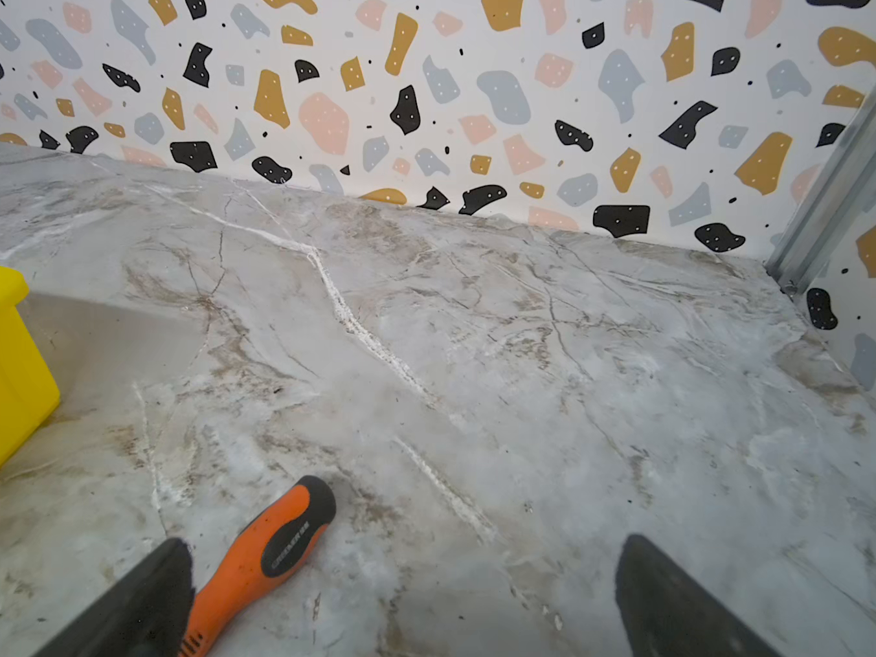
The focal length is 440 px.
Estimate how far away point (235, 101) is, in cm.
48.1
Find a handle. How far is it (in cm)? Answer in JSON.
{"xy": [270, 549], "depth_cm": 17.0}
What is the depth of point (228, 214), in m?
0.421
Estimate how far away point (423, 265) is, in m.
0.376
